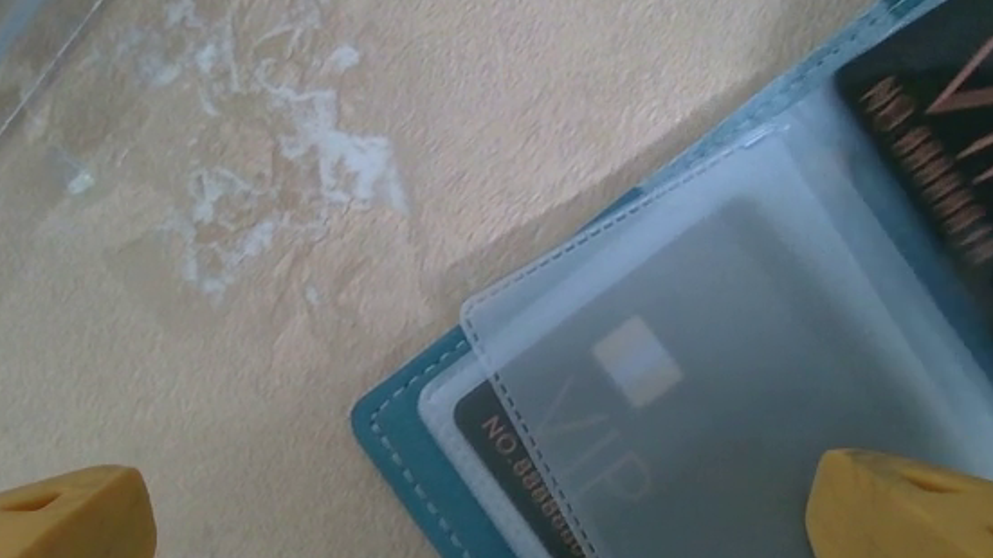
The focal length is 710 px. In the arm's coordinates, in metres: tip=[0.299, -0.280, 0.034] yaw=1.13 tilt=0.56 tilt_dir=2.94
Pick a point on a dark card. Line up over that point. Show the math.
Dark card: at (483, 422)
Spot straight below the gripper: (481, 472)
Gap right in the picture ≈ 0.000 m
Gap up in the picture ≈ 0.007 m
Picture right, in the arm's axes = (cos(yaw), sin(yaw)) = (cos(1.13), sin(1.13)) = (0.427, 0.904)
Picture up, in the arm's axes = (-sin(yaw), cos(yaw)) = (-0.904, 0.427)
Move = gap right * picture right + gap up * picture up = 0.000 * (0.427, 0.904) + 0.007 * (-0.904, 0.427) = (-0.006, 0.003) m
Goal = tip + move = (0.299, -0.280) + (-0.006, 0.003) = (0.293, -0.277) m
Length of the move = sqrt((-0.006)^2 + 0.003^2) = 0.007 m
Lined up before moving (within 0.02 m)? 0.007 < 0.02, so yes
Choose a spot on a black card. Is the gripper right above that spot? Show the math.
Black card: at (948, 94)
Spot straight below the gripper: (481, 472)
Gap right in the picture ≈ 0.062 m
Gap up in the picture ≈ 0.053 m
Picture right, in the arm's axes = (cos(yaw), sin(yaw)) = (cos(1.13), sin(1.13)) = (0.427, 0.904)
Picture up, in the arm's axes = (-sin(yaw), cos(yaw)) = (-0.904, 0.427)
Move = gap right * picture right + gap up * picture up = 0.062 * (0.427, 0.904) + 0.053 * (-0.904, 0.427) = (-0.021, 0.079) m
Goal = tip + move = (0.299, -0.280) + (-0.021, 0.079) = (0.278, -0.201) m
Length of the move = sqrt((-0.021)^2 + 0.079^2) = 0.082 m
Lined up (within 0.02 m)? 0.082 >= 0.02, so no
